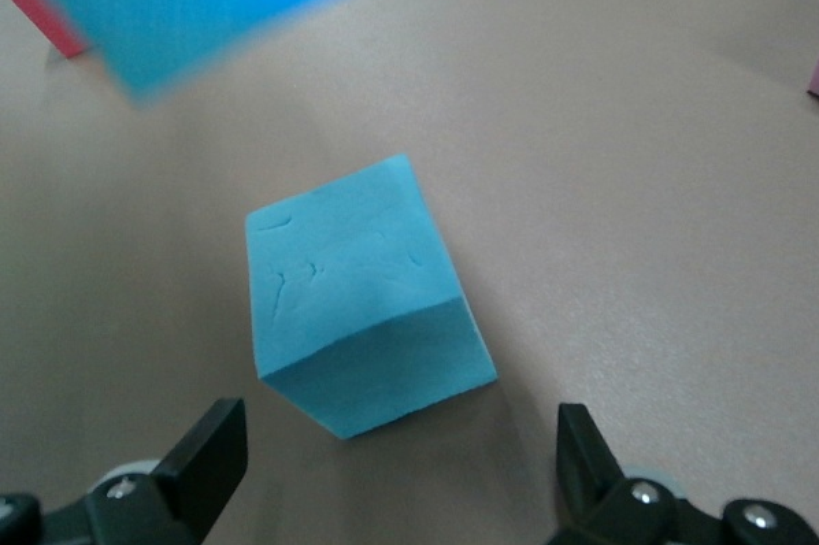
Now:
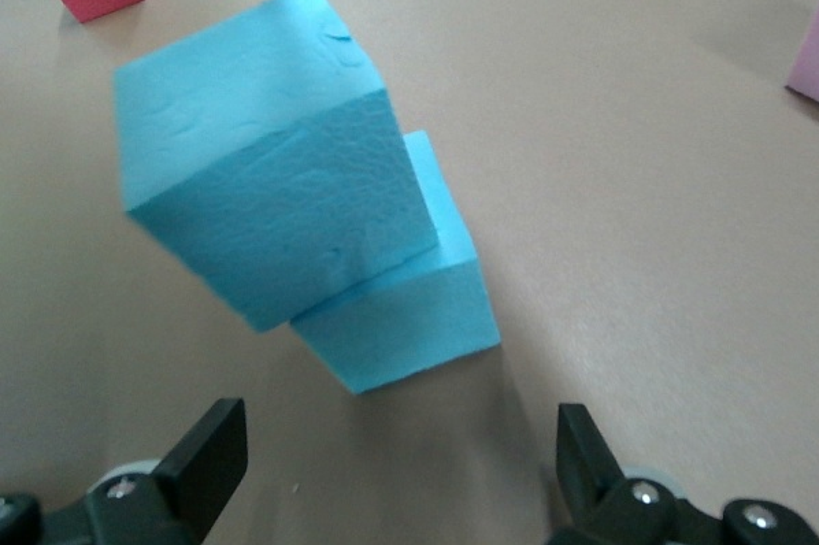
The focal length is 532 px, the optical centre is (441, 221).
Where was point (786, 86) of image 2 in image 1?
[809, 92]
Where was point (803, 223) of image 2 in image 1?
out of view
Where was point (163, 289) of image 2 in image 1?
[147, 343]
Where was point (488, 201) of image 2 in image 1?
[488, 234]
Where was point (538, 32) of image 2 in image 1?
[536, 44]
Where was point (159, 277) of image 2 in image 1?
[142, 329]
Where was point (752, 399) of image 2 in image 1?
[795, 456]
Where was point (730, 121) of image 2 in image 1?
[748, 133]
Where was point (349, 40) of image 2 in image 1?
moved
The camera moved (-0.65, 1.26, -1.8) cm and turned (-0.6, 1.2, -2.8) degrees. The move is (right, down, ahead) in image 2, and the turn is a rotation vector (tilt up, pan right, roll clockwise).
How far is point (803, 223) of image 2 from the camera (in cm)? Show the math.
Same point in image 1: out of view, so can't triangulate
Depth by eye ≈ 20.5 cm
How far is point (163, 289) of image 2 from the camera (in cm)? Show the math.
Same point in image 1: (147, 343)
Lens distortion: small
Without the rotation = (147, 343) rotated by (0.6, -1.2, 2.8) degrees = (127, 324)
Disparity in x = 127 - 163 = -36 px
Pixels from centre = 127 - 441 = -314 px
Depth = (focal length × move right - pixels from centre × move ahead) / disparity = (532 × (-0.65) - (-314) × (-1.8)) / (-36) = (-345.8 - 565.2) / (-36) = -911 / (-36) = 25.3 cm
